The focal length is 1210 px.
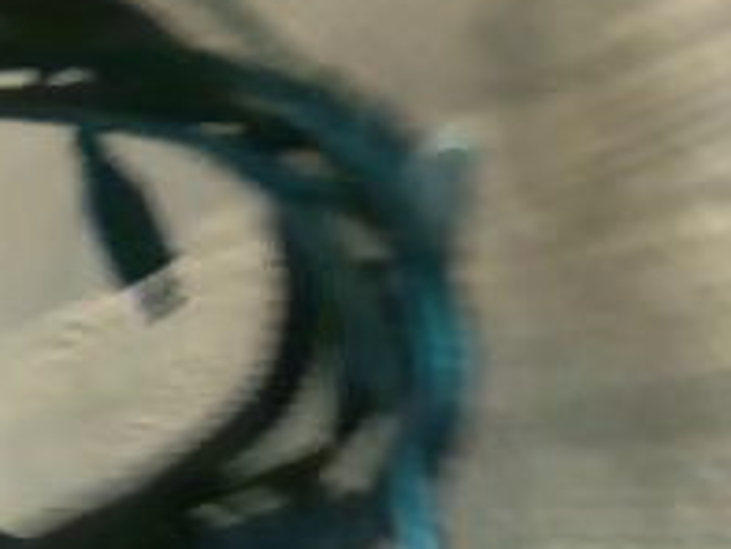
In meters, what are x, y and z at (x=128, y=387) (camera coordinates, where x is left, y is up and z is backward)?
(0.088, -0.042, -0.439)

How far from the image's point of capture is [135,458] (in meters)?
0.435

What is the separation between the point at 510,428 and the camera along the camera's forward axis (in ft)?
0.879

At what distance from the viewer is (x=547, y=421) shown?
25.8 centimetres

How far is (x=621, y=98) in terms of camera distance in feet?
0.790

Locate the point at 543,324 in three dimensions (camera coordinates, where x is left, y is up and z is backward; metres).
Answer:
(-0.038, -0.011, -0.259)

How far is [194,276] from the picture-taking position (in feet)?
1.281

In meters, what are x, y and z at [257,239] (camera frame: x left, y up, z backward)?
(0.032, 0.010, -0.358)

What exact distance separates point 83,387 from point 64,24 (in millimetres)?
308

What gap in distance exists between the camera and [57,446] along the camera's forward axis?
0.501m

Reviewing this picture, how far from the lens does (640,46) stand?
0.778 ft

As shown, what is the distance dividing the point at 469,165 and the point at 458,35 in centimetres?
3.0

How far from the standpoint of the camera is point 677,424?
0.754 ft

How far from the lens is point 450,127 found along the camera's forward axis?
0.930 feet

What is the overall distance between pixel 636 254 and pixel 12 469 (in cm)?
39.1

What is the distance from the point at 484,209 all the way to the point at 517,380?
39mm

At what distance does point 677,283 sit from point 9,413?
39.7 cm
